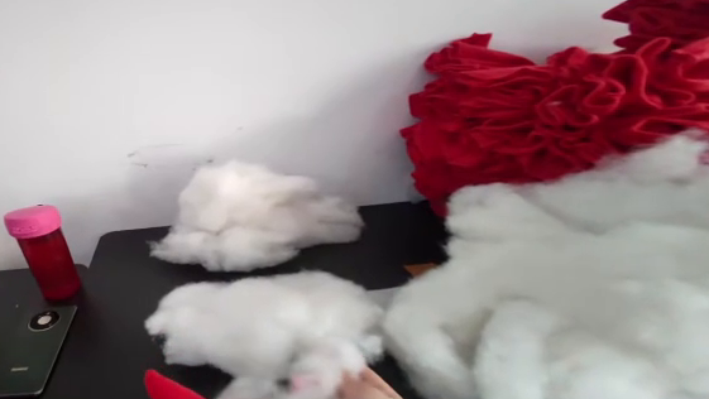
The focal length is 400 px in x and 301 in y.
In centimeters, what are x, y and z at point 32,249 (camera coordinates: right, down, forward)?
(-42.0, 10.5, 44.6)

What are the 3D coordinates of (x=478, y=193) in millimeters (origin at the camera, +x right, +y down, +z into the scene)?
(132, -13, 594)

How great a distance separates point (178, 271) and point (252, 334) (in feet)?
0.796

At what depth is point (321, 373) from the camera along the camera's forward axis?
352mm

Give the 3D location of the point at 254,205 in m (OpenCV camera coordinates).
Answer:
(-0.135, 0.015, 0.586)

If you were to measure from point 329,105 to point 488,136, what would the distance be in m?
0.305

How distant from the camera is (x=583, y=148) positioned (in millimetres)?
553

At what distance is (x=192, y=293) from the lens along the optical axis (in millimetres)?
487

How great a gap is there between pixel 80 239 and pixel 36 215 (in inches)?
9.96

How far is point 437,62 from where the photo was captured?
722 mm

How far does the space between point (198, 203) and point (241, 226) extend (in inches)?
3.24

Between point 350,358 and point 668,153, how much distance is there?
0.368 m

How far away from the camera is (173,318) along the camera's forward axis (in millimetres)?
434

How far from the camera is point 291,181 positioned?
617 millimetres

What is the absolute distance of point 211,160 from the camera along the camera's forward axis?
70.4cm

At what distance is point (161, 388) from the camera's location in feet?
0.976

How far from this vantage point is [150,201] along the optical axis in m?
0.669
